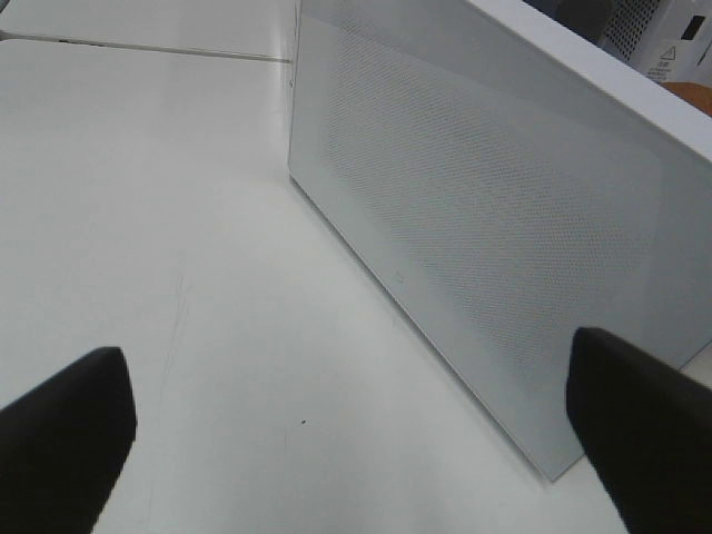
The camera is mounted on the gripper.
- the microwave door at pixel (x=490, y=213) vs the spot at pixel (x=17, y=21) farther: the spot at pixel (x=17, y=21)
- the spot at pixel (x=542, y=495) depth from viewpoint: 306 mm
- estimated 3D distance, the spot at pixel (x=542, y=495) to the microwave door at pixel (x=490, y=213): 162 mm
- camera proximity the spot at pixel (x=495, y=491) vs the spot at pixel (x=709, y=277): the spot at pixel (x=709, y=277)
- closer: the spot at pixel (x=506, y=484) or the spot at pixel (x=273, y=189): the spot at pixel (x=506, y=484)
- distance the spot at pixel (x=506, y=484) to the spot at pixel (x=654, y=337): 136 mm
